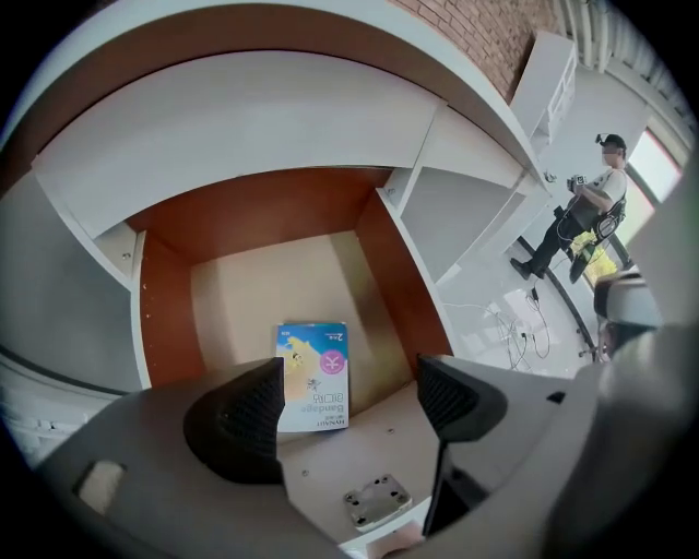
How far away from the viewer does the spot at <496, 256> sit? ~110.6 centimeters
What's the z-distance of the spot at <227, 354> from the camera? ~17.1 centimeters
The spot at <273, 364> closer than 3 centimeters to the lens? No
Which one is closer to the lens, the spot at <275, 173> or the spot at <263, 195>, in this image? The spot at <275, 173>
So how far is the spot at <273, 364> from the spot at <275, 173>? ~15.9 centimeters
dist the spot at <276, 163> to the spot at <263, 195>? ~7.1 centimeters
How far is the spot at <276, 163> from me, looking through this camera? ~9.7 centimeters
